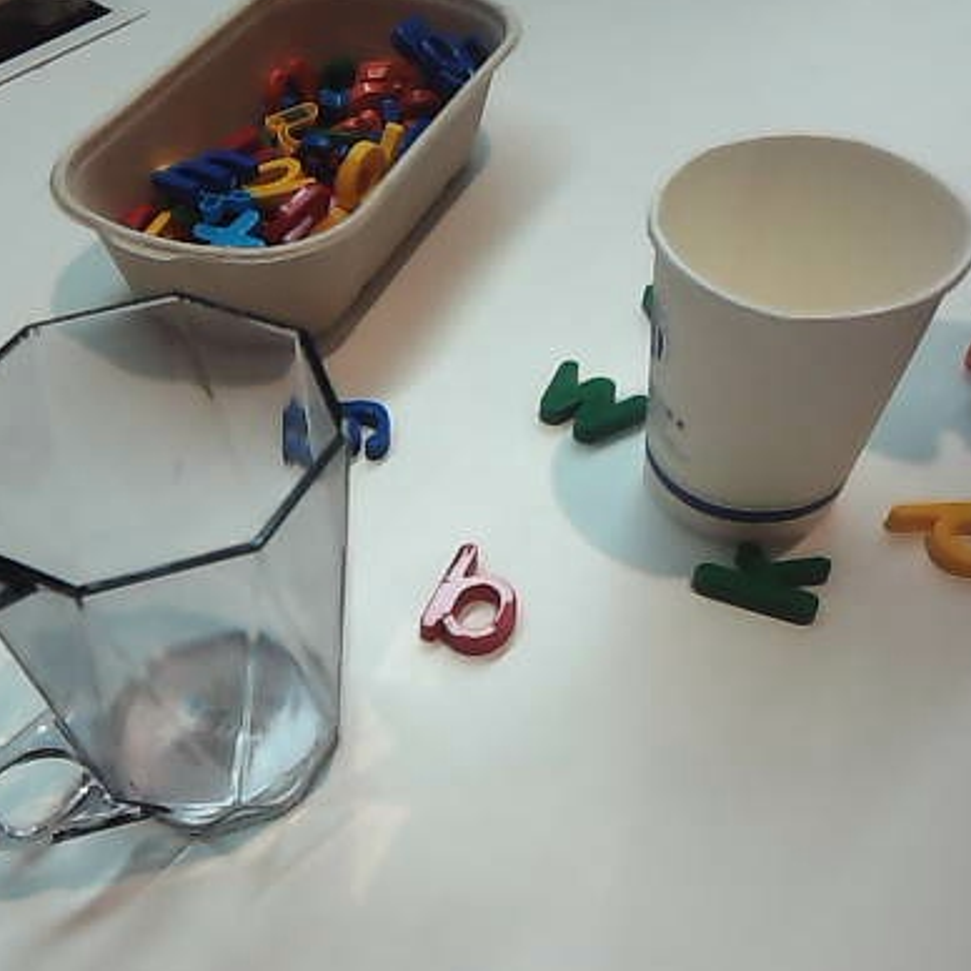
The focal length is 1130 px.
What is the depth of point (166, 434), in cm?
25.8
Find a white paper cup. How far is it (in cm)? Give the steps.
Position in the image: (812, 254)
Edge pixels: (656, 261), (888, 394)
Span in pixels = sqrt((888 - 656)^2 + (394 - 261)^2) = 267 px
Actual span: about 6.5 cm
Depth = focal length * actual span / span in pixels = 1130 * 6.5 / 267 = 27.5 cm
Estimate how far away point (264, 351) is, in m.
0.234
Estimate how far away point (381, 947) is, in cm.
25.0
